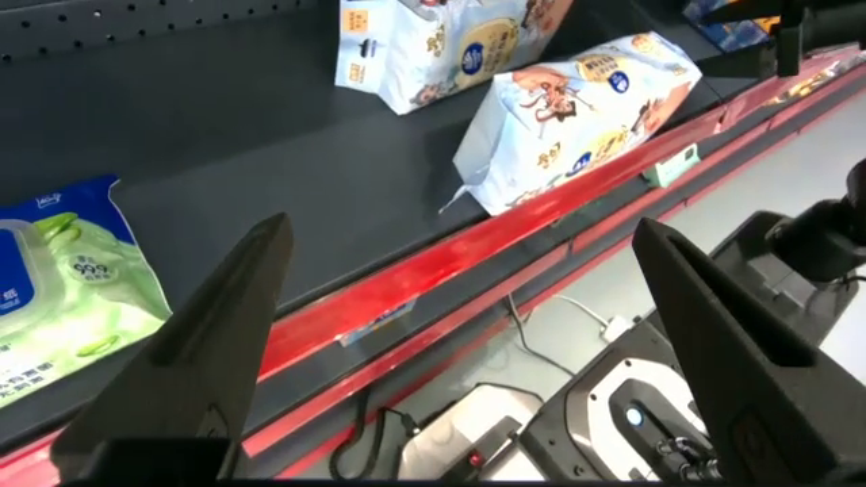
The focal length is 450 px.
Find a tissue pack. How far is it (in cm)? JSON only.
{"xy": [573, 110], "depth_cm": 33.7}
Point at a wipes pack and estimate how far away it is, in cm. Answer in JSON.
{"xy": [425, 48], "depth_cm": 36.4}
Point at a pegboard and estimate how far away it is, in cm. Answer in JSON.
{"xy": [49, 27], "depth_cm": 35.5}
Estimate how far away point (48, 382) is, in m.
0.253
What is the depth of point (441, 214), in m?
0.391
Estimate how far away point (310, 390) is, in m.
0.693
